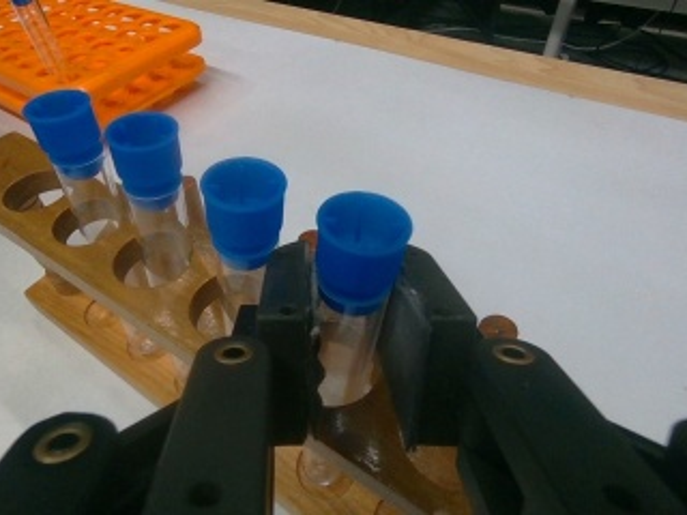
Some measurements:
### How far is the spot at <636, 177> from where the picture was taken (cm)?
28.7 cm

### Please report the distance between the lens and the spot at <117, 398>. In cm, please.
19.0 cm

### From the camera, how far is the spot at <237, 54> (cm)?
40.9 cm

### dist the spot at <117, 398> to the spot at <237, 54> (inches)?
12.8 in

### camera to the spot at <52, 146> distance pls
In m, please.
0.110 m

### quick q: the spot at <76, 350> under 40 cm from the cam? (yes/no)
yes

